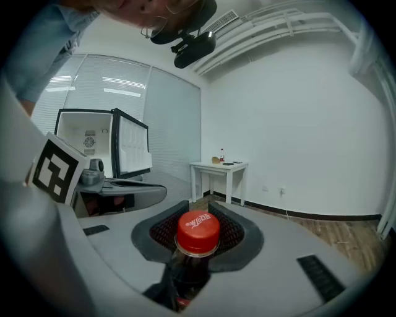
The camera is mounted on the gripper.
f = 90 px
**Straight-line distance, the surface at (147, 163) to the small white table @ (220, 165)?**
about 0.84 metres

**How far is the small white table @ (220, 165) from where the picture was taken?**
about 1.18 metres

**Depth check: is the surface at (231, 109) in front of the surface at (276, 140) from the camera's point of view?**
nope

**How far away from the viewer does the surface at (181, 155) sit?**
about 1.55 metres

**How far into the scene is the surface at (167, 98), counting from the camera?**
about 1.34 metres

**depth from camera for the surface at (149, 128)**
about 1.18 metres

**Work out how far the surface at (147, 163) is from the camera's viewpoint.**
about 0.73 metres

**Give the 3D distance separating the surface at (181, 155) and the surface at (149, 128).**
about 0.66 metres

